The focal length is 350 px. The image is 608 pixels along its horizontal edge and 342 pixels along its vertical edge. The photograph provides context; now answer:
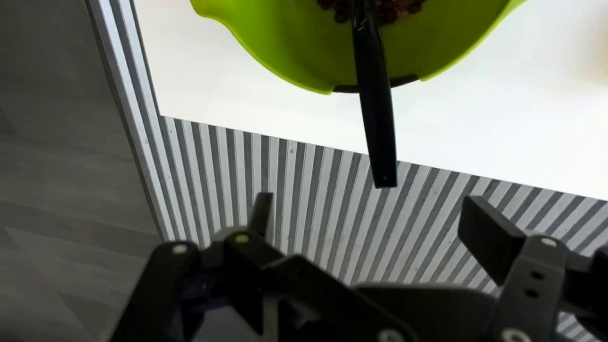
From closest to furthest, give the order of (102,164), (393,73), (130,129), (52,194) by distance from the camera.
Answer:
(393,73) → (130,129) → (102,164) → (52,194)

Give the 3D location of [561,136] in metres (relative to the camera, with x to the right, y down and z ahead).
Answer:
(0.244, -0.033, 0.331)

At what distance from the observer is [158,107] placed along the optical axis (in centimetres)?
40.3

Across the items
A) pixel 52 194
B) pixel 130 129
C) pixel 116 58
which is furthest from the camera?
pixel 52 194

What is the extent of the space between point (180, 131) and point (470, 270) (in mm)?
441

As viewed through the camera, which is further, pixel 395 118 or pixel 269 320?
pixel 395 118

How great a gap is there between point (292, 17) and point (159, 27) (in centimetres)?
14.3

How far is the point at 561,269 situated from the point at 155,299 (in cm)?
10.7

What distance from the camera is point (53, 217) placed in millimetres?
2056

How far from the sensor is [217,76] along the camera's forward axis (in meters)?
0.361

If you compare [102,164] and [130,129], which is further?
[102,164]

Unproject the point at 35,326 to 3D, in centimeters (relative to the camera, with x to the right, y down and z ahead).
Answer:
(-260.6, 151.2, 338.5)

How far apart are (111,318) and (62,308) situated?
17.15 inches

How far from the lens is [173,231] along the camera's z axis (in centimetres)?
57.8

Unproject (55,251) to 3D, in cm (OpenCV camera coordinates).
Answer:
(-166.4, 53.9, 233.0)

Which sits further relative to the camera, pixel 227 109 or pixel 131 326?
pixel 227 109

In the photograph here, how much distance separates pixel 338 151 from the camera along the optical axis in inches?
15.84

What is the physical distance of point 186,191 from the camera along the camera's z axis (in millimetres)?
505

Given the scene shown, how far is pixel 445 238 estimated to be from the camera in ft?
1.531

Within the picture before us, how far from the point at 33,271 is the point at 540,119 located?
328.3 centimetres

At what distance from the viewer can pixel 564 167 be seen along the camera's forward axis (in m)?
0.352

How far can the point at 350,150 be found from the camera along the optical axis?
0.393 m

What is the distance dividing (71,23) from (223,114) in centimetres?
116.6
